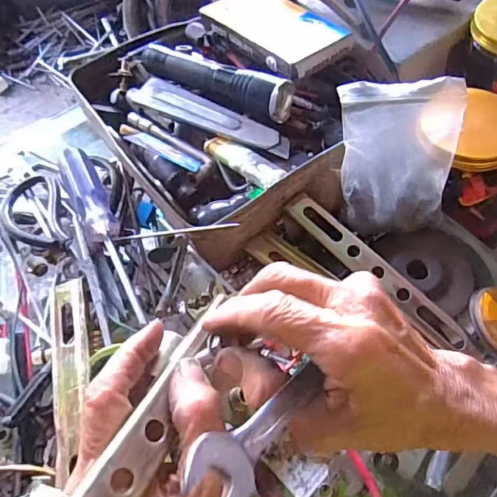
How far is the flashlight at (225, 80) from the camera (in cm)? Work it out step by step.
Opposite edges: (139, 56), (291, 107)
Real size ~ 14.0 cm
Apparent size = sqrt((291 - 139)**2 + (107 - 56)**2) = 160 px
Focal length ~ 470 px
Depth = focal length * real size / apparent size = 470 * 14.0 / 160 = 41.1 cm
